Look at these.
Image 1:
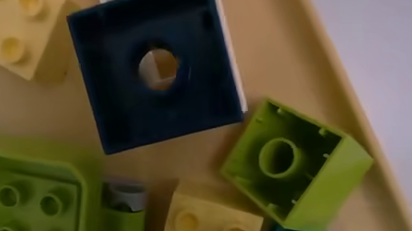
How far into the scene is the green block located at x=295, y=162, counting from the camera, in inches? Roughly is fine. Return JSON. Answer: {"estimate_in": 4}
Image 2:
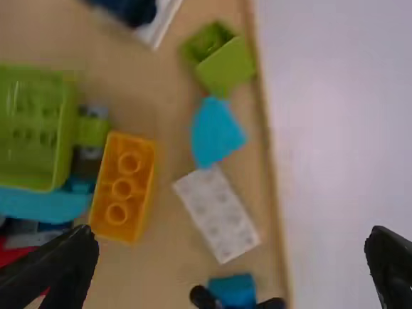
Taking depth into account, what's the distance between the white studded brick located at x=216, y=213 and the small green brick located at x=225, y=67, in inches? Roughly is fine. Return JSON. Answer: {"estimate_in": 4}
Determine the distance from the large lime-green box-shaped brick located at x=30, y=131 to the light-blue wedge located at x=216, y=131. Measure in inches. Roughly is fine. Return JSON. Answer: {"estimate_in": 4}
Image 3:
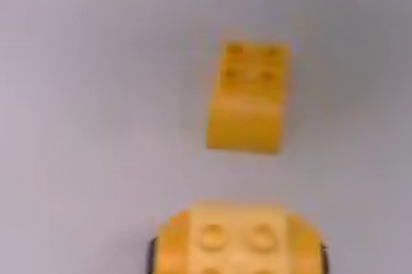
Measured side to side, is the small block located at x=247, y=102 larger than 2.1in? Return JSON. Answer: {"estimate": false}
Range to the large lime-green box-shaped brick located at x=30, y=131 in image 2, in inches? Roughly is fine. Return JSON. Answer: {"estimate_in": 6}
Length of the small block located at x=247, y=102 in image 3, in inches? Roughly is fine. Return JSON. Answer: {"estimate_in": 2}
